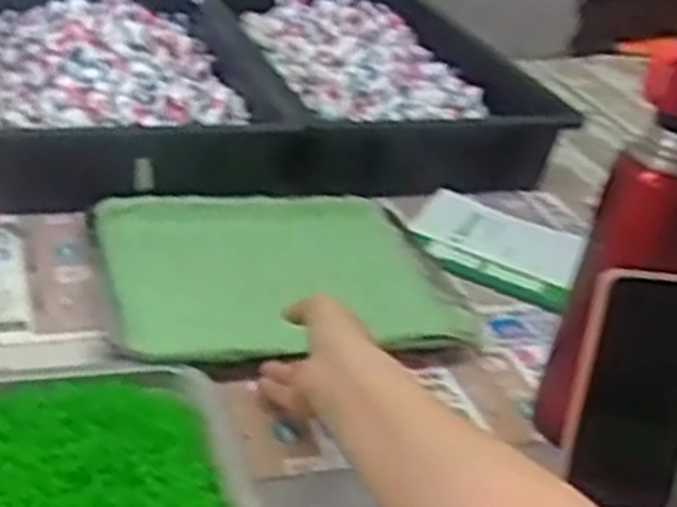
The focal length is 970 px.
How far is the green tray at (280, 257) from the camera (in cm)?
81.9
